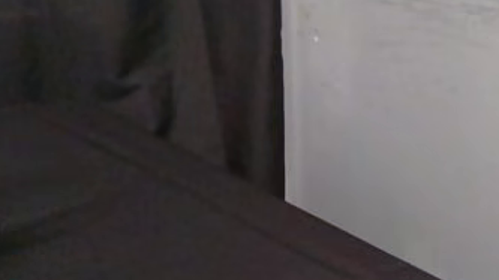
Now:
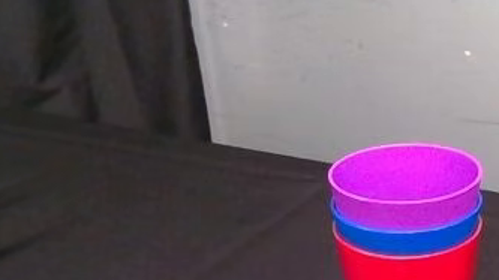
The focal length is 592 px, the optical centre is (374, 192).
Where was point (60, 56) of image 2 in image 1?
[144, 52]
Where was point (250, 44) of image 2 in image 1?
[338, 64]
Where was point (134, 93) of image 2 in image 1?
[212, 97]
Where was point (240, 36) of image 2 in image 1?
[328, 54]
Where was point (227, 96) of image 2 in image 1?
[306, 112]
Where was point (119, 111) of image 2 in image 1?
[195, 114]
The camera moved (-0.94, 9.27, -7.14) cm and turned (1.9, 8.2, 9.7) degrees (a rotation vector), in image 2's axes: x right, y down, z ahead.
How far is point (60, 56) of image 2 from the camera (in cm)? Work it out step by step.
Same point in image 1: (144, 52)
Lens distortion: small
With the camera's turn undone = (144, 52) rotated by (-1.9, -8.2, -9.7) degrees = (22, 114)
Disparity in y = 114 - 56 = 58 px
Pixels from centre = 114 - 192 = -78 px
Depth = (focal length × move down - pixels from centre × move ahead) / disparity = (592 × 9.27 - (-78) × (-7.14)) / 58 = (5487.84 - 556.92) / 58 = 4930.92 / 58 = 85.0 cm
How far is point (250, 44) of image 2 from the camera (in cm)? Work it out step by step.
Same point in image 1: (338, 64)
Lens distortion: small
With the camera's turn undone = (338, 64) rotated by (-1.9, -8.2, -9.7) degrees = (233, 97)
Disparity in y = 97 - 44 = 53 px
Pixels from centre = 97 - 192 = -95 px
Depth = (focal length × move down - pixels from centre × move ahead) / disparity = (592 × 9.27 - (-95) × (-7.14)) / 53 = (5487.84 - 678.3) / 53 = 4809.54 / 53 = 90.7 cm
